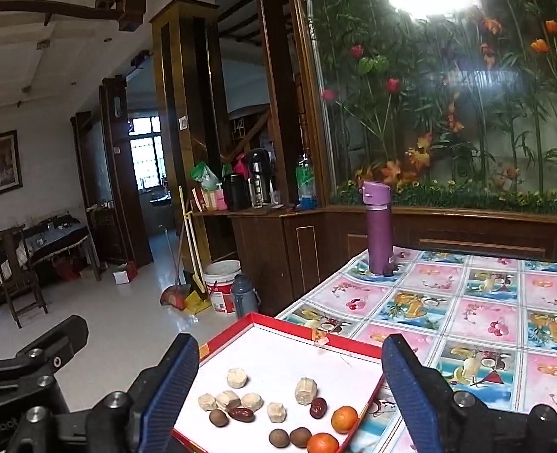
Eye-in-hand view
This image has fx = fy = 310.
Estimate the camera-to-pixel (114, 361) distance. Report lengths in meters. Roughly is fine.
1.6 m
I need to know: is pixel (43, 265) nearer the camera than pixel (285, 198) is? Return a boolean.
false
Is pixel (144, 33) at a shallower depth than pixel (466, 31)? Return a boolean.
false
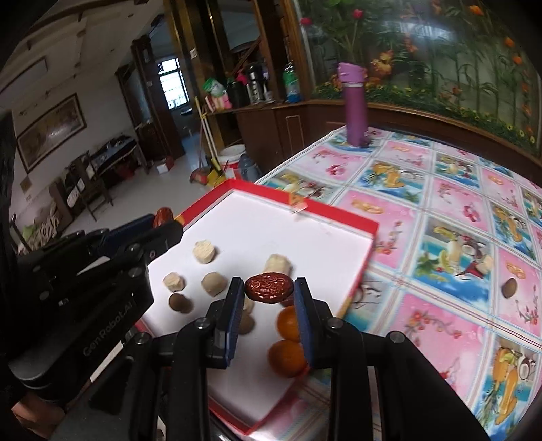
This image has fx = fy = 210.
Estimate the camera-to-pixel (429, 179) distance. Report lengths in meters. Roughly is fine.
0.3 m
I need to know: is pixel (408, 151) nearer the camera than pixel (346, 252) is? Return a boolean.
false
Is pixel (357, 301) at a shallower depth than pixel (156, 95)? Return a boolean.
true
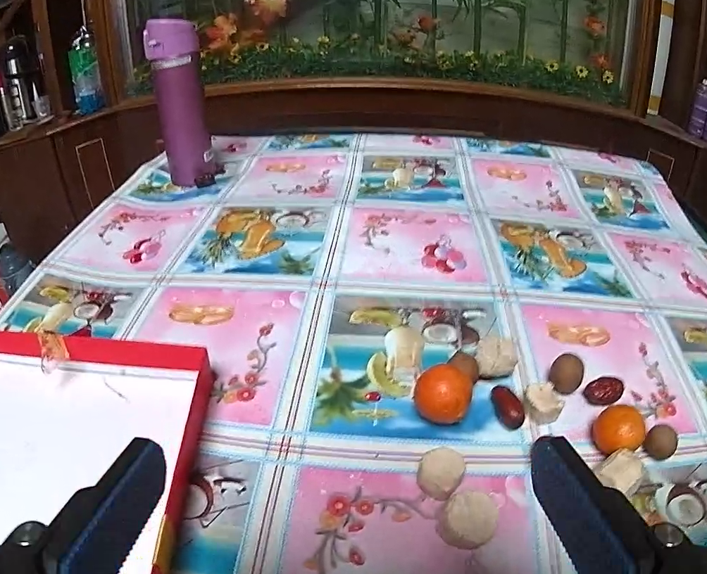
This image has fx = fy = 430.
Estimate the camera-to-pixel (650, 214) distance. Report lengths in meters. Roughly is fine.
0.5 m
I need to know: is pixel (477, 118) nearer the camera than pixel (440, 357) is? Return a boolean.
false
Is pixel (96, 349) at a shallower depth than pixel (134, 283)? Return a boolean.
true
